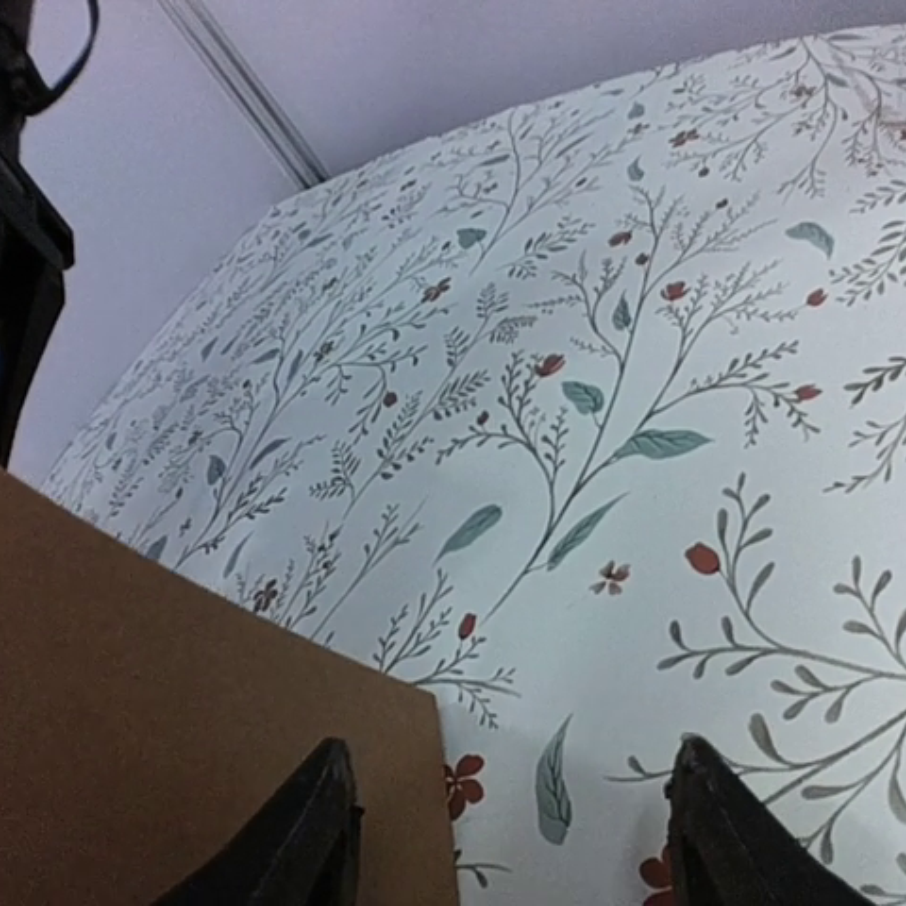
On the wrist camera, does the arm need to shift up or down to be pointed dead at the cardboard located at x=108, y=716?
Up

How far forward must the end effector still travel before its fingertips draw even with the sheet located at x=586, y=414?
About 5.5 inches

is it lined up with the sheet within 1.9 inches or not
Yes

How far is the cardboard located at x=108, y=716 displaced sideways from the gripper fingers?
Left by 2.3 inches

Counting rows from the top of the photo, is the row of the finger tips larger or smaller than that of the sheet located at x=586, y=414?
Larger

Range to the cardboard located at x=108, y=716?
About 2.9 inches

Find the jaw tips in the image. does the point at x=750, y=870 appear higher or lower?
Lower

